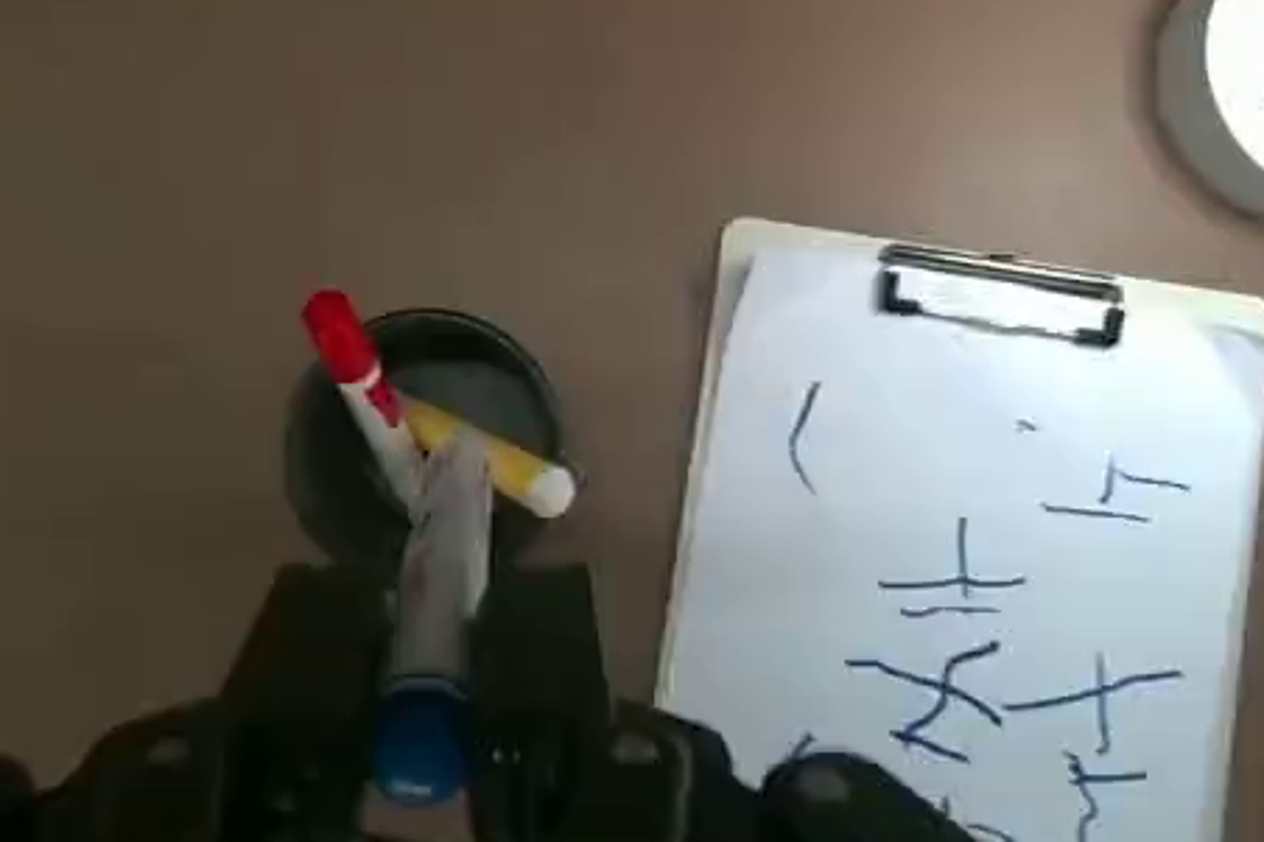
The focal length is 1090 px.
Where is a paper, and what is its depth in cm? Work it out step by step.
Pixel: (966, 552)
Edges: (685, 545), (1239, 640)
Span in pixels = √((1239 − 685)² + (640 − 545)²) = 562 px
Real span ≈ 21.8 cm
Distance from the camera = focal length × real span ÷ span in pixels = 1090 × 21.8 ÷ 562 = 42.3 cm
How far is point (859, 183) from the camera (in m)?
0.441
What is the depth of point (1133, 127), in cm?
43.8
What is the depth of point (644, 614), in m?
0.430
